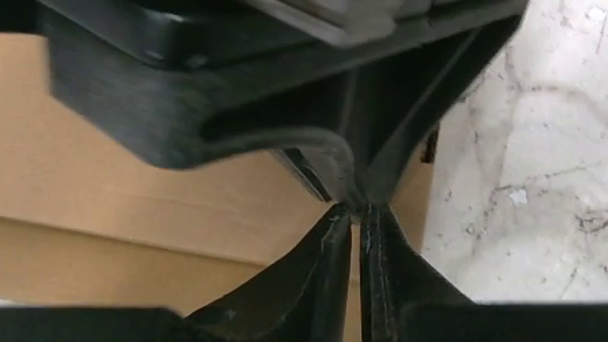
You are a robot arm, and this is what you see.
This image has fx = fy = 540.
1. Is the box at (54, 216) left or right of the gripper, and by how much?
Should be 10.1 cm left.
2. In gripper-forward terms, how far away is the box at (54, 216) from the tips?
1.5 cm more.
